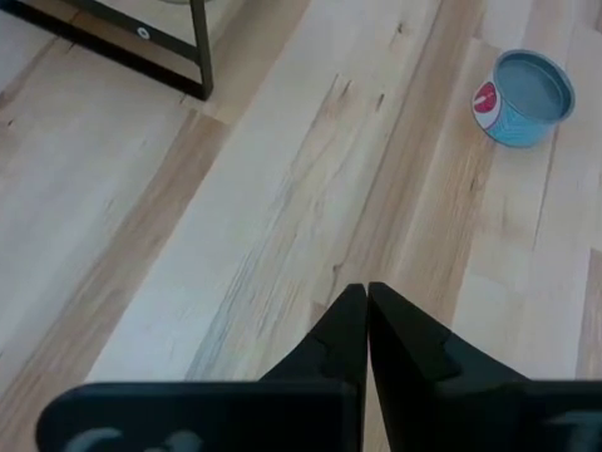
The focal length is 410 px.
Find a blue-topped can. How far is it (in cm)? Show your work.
Pixel: (523, 101)
Edges: (499, 141), (550, 60)
Size in pixels = √((550 - 499)² + (141 - 60)²) = 96 px
Real size ≈ 7.2 cm
Depth = focal length · real size / size in pixels = 410 · 7.2 / 96 = 30.8 cm
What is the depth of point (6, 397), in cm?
19.2
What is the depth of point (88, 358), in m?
0.205
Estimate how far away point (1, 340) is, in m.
0.200
